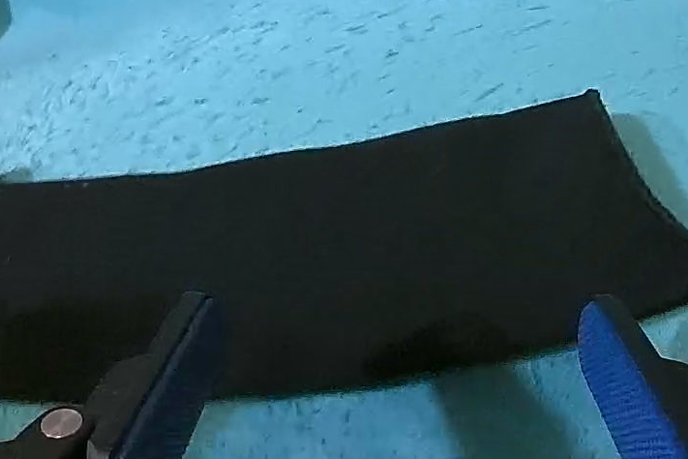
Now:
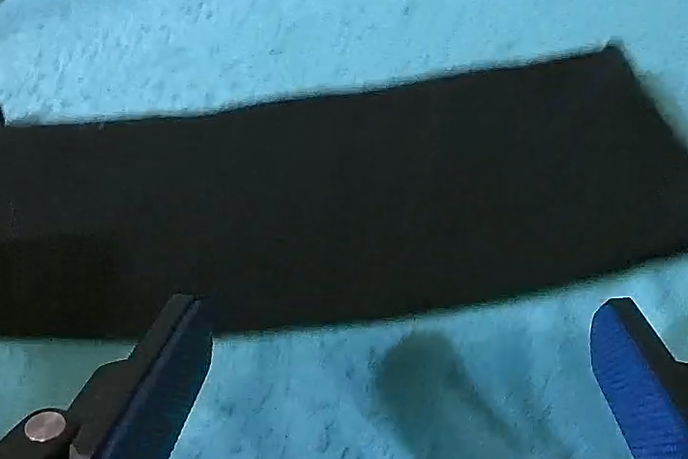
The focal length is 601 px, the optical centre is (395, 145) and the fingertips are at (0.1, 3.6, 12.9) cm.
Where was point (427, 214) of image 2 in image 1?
[402, 277]
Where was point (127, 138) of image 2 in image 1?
[113, 193]
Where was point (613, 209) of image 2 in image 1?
[586, 273]
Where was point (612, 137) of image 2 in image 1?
[586, 197]
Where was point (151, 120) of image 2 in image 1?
[136, 176]
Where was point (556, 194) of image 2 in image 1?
[530, 256]
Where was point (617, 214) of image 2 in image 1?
[590, 278]
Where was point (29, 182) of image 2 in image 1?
[22, 234]
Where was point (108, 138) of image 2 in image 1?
[95, 193]
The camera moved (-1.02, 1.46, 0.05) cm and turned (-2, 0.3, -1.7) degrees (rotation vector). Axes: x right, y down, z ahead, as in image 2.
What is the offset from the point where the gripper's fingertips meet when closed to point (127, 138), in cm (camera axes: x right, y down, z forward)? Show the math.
Match in image 1: (113, 193)
Lens distortion: too large to triangulate
Depth by eye ≈ 23.5 cm
Right of the camera ≈ -11.3 cm
Down from the camera ≈ -0.3 cm
From the fingertips = (right, down, depth) - fingertips = (-11.3, -0.3, 23.5) - (0.1, 3.6, 12.9) = (-11.4, -3.9, 10.6) cm
Between the fingers? no
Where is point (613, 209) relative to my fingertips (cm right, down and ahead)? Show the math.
Match in image 1: (586, 273)
Lens distortion: small
Without the rotation = (586, 273) rotated by (2, -0.3, 1.7) degrees = (578, 257)
Parallax in y = 257 - 209 = 48 px
Pixels from centre = 257 - 145 = 112 px
Depth = (focal length × move down - pixels from centre × move ahead) / parallax = (601 × 1.46 - 112 × 0.05) / 48 = (877.46 - 5.6) / 48 = 871.86 / 48 = 18.2 cm
Right of the camera ≈ 6.9 cm
Down from the camera ≈ 2.0 cm
From the fingertips = (right, down, depth) - fingertips = (6.9, 2.0, 18.2) - (0.1, 3.6, 12.9) = (6.8, -1.6, 5.3) cm
Between the fingers? no
